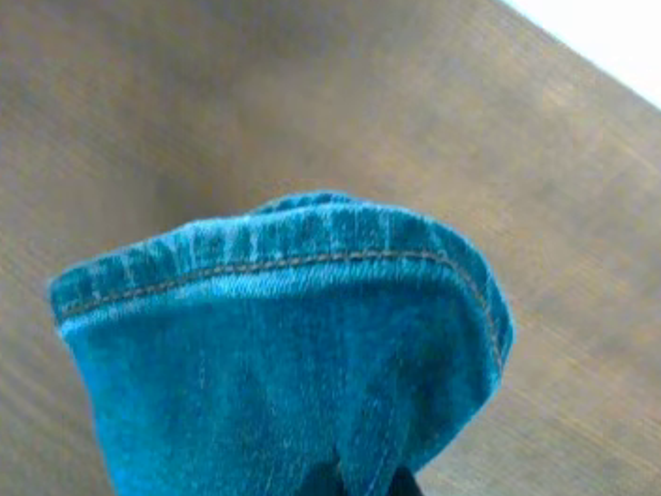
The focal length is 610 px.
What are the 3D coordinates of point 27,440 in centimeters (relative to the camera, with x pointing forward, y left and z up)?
(21.8, 10.8, -6.9)

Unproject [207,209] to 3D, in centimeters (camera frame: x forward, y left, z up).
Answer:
(23.8, 4.7, 1.5)

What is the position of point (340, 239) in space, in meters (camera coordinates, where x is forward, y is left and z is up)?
(0.105, -0.002, 0.001)

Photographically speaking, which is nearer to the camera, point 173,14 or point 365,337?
point 365,337

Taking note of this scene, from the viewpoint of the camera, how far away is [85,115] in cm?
23.9

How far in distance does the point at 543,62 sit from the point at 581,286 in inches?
3.89

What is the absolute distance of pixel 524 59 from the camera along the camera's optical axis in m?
0.264

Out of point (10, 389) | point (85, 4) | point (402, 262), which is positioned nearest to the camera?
point (402, 262)

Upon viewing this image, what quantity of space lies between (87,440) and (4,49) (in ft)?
0.494

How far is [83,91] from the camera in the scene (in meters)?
0.240

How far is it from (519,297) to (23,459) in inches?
7.69

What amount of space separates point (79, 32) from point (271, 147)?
8.6cm

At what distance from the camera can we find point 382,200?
0.247 m

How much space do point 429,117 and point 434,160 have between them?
1.9 centimetres

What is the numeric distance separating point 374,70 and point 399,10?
0.097 feet

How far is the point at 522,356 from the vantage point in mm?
239

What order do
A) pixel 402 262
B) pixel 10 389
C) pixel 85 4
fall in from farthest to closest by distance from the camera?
pixel 85 4
pixel 10 389
pixel 402 262

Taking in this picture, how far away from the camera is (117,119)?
0.240 m

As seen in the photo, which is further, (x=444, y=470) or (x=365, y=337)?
(x=444, y=470)

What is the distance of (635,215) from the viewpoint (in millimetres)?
258

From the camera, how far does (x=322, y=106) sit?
0.250 m

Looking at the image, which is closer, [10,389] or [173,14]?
[10,389]

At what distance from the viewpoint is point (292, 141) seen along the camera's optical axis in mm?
246
